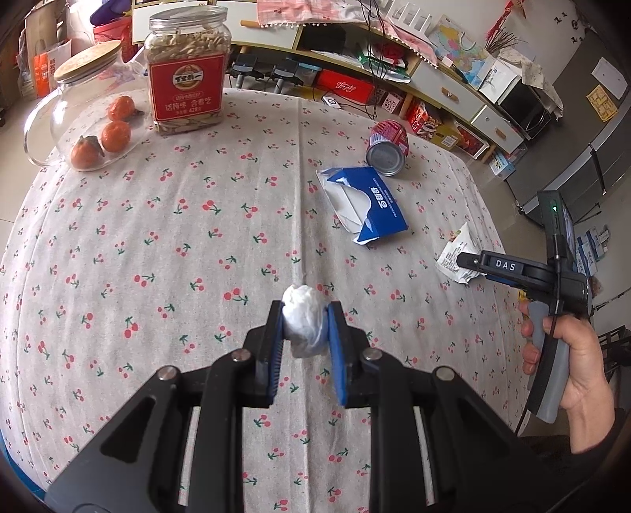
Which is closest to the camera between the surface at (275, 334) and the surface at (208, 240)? Of the two, the surface at (275, 334) and the surface at (208, 240), the one nearest the camera is the surface at (275, 334).
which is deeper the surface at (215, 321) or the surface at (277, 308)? As for the surface at (215, 321) and the surface at (277, 308), the farther away is the surface at (215, 321).
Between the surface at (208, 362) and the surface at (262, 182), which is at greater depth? For the surface at (208, 362) versus the surface at (262, 182), the deeper object is the surface at (262, 182).
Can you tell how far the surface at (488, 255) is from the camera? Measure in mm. The picture puts the surface at (488, 255) at a depth of 187 millimeters.
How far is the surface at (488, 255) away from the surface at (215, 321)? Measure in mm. Taking depth into account, the surface at (488, 255) and the surface at (215, 321) are 251 millimeters apart.
